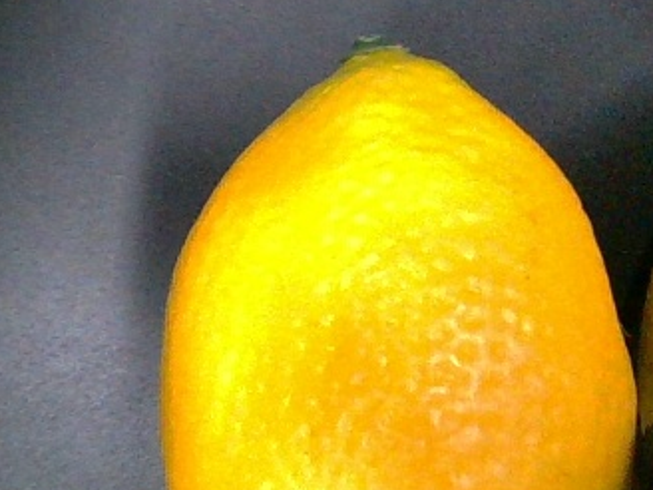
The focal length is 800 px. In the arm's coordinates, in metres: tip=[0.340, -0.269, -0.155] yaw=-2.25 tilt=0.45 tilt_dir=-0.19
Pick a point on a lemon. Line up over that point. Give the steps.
Lemon: at (403, 359)
Spot straight below the gripper: (305, 446)
Offset right in the image ~ 0.012 m
Offset up in the image ~ 0.016 m
Image right, in the arm's axes = (cos(yaw), sin(yaw)) = (cos(-2.25), sin(-2.25)) = (-0.628, -0.778)
Image up, in the arm's axes = (-sin(yaw), cos(yaw)) = (0.778, -0.628)
Move = offset right * image right + offset up * image up = 0.012 * (-0.628, -0.778) + 0.016 * (0.778, -0.628) = (0.005, -0.019) m
Target = tip + move = (0.340, -0.269) + (0.005, -0.019) = (0.345, -0.288) m
Length of the move = sqrt(0.005**2 + (-0.019)**2) = 0.01965 m
Lined up already (within 0.02 m)? 0.01965 < 0.02, so yes
